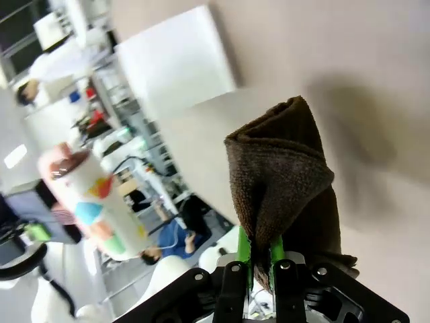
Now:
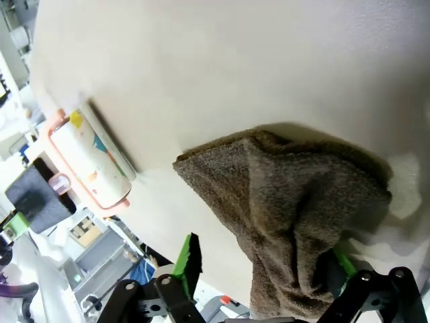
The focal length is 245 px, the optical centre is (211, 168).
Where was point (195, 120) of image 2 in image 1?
[351, 10]
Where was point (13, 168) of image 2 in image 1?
[59, 113]
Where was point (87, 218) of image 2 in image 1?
[128, 169]
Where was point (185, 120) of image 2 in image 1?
[339, 11]
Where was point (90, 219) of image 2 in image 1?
[130, 170]
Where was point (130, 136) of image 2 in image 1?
[250, 37]
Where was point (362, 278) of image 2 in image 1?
on the gripper
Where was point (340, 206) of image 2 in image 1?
on the gripper
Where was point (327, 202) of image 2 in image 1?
on the gripper
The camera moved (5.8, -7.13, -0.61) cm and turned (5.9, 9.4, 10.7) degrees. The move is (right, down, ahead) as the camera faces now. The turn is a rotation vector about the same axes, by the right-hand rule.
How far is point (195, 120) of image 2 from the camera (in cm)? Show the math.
Same point in image 1: (351, 10)
Lens distortion: too large to triangulate
Depth by eye ≈ 14.0 cm
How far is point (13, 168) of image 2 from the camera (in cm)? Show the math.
Same point in image 1: (59, 113)
Lens distortion: too large to triangulate
Depth by eye ≈ 408.2 cm
